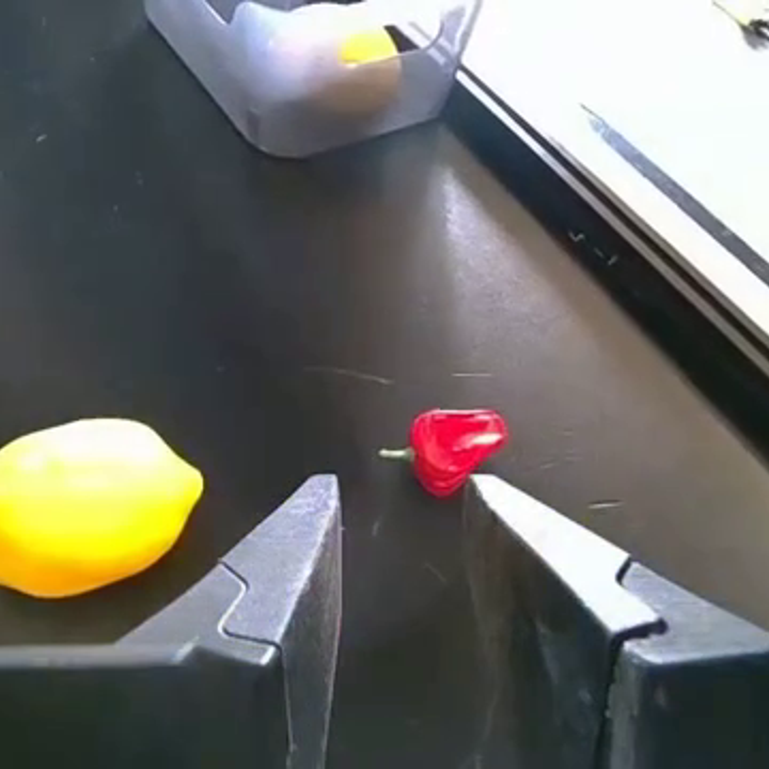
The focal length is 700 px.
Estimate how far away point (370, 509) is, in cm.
25.1
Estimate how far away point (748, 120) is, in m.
2.04
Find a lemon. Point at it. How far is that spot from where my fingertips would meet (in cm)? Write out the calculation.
Where the fingertips would meet: pixel (418, 506), depth ~ 10.9 cm
Lemon: pixel (75, 503), depth ~ 19.2 cm
Ahead = object depth - fingertip depth = 19.2 - 10.9 = 8.3 cm
Right of the fingertips ~ -8.7 cm
Down from the fingertips ~ 1.3 cm
Total distance = sqrt(ahead**2 + right**2 + down**2) = sqrt(8.3**2 + (-8.7)**2 + 1.3**2) = 12.1 cm
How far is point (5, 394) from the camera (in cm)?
25.9
